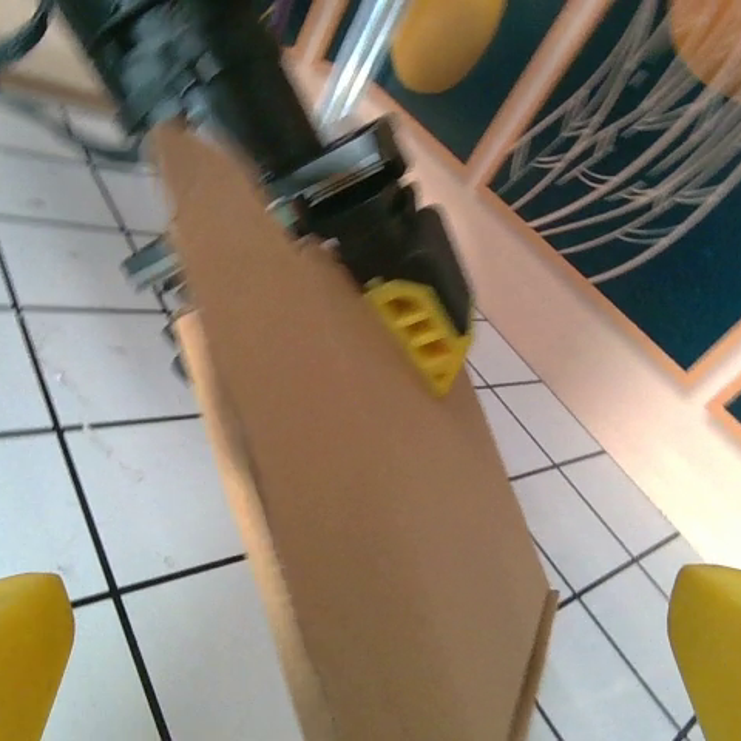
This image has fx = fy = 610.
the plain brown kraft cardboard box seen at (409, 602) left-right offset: right 0.011 m
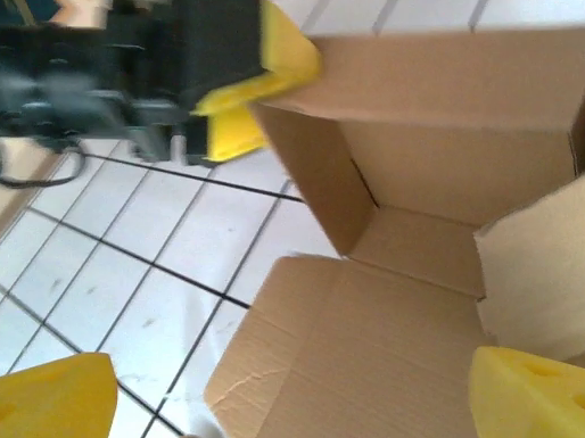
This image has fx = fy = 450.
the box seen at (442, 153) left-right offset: right 0.085 m
